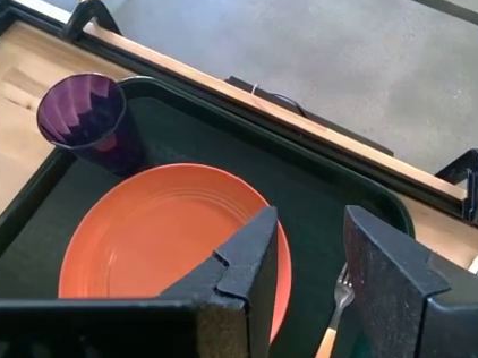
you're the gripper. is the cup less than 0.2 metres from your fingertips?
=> nope
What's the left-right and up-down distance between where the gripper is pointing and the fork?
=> 0.06 metres right and 0.24 metres down
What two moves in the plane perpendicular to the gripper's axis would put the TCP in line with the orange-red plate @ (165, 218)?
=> 0.15 metres left and 0.17 metres down
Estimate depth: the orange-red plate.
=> roughly 0.45 metres
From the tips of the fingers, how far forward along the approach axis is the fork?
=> roughly 0.25 metres
